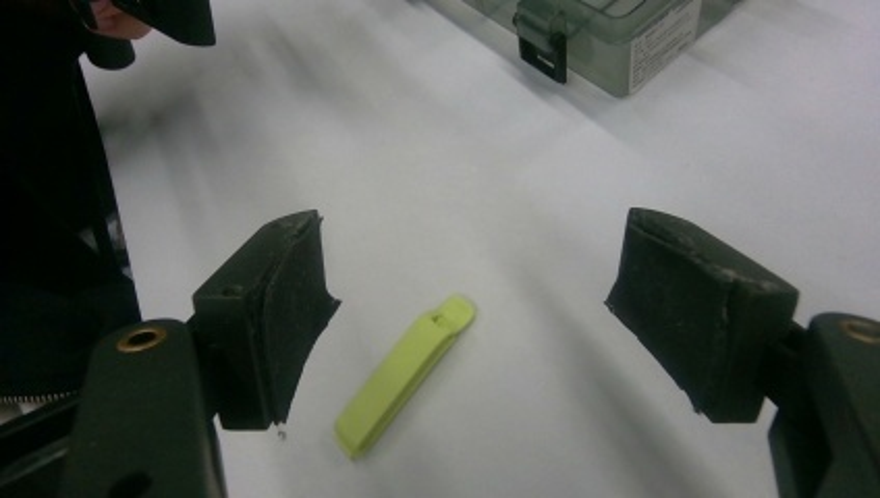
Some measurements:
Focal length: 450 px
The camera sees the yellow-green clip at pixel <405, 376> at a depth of 16 cm.
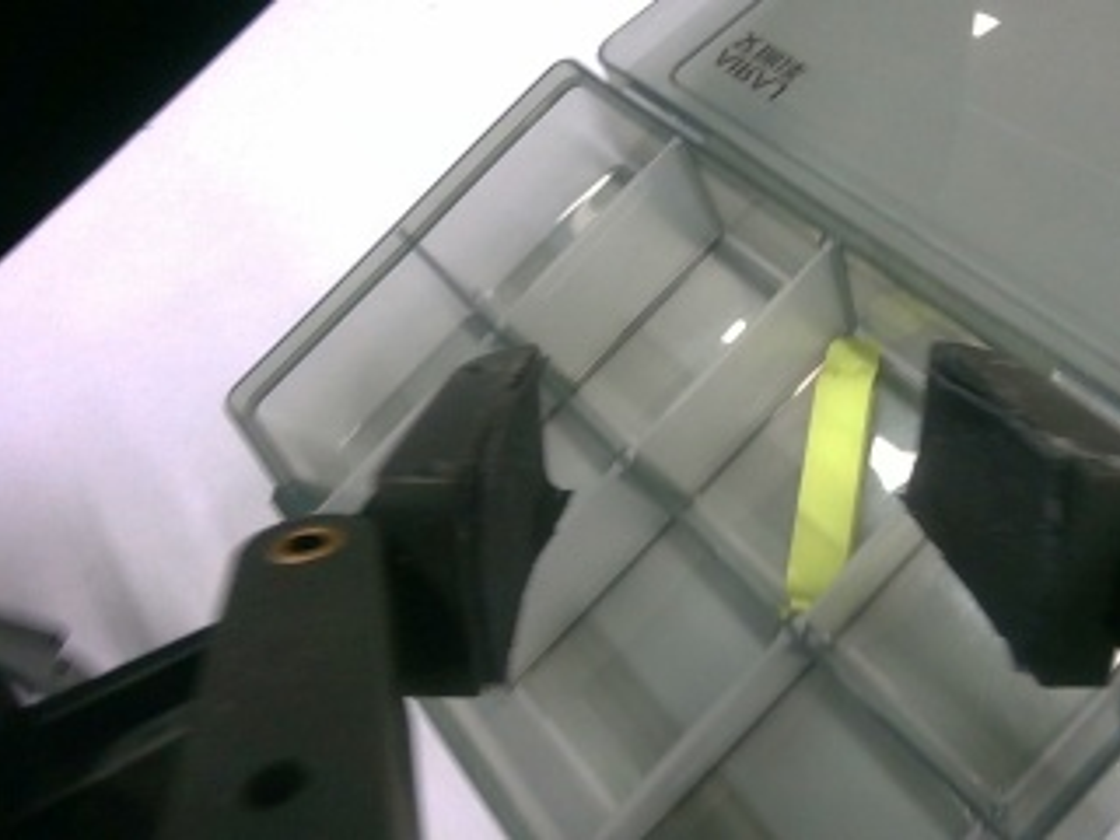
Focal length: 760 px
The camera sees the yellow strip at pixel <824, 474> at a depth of 17 cm.
